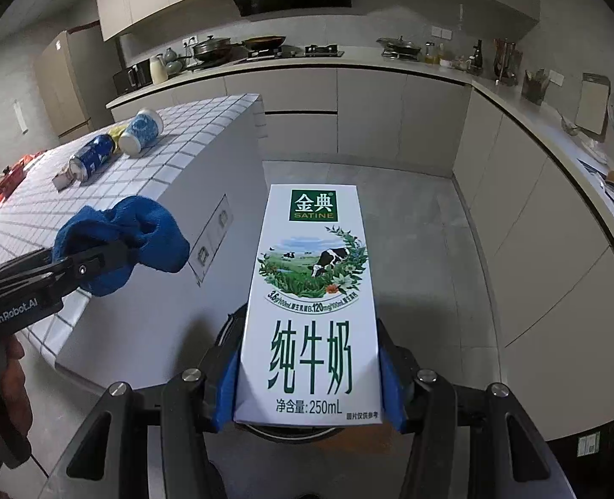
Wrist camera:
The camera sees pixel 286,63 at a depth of 133 centimeters.
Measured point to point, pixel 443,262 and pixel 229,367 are 137 centimeters apart.
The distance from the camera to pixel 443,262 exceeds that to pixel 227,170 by 71 centimeters.
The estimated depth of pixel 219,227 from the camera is 54 centimeters.
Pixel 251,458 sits 71 centimeters from the camera.
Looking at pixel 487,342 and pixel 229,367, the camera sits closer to pixel 229,367.
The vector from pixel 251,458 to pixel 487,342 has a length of 110 centimeters.
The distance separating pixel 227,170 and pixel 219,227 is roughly 12 centimeters.
